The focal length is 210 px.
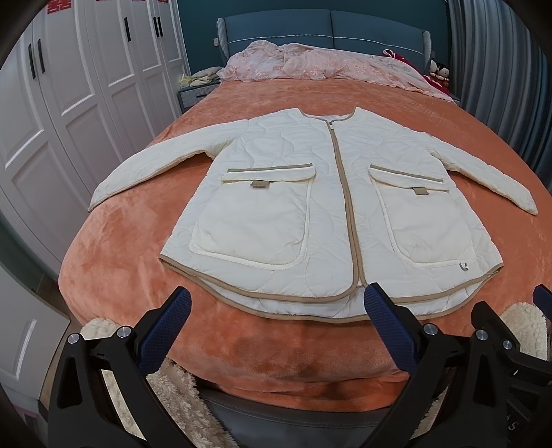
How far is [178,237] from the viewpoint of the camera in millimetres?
284

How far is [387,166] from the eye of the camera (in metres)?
0.36

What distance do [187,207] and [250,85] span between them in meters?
1.10

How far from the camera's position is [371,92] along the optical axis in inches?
34.15

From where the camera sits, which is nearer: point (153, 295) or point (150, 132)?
point (153, 295)

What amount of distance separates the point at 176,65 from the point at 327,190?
81.19 inches

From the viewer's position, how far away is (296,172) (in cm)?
36.4

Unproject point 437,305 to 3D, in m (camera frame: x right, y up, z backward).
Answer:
(0.192, -0.097, -0.186)

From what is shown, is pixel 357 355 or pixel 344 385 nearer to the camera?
pixel 357 355

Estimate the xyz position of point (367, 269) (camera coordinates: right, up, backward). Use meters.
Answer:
(0.104, -0.051, -0.223)

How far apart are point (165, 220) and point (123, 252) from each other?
0.311 feet

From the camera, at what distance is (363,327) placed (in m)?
0.20

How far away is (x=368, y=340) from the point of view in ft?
0.63

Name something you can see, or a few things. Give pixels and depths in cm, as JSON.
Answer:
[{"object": "quilted jacket", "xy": [331, 221], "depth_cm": 27.9}, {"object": "orange blanket", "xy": [276, 352], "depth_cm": 19.7}]

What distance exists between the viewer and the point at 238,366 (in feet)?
0.64

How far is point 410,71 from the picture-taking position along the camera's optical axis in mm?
1029

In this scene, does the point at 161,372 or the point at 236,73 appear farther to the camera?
the point at 236,73

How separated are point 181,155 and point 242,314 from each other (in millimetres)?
355
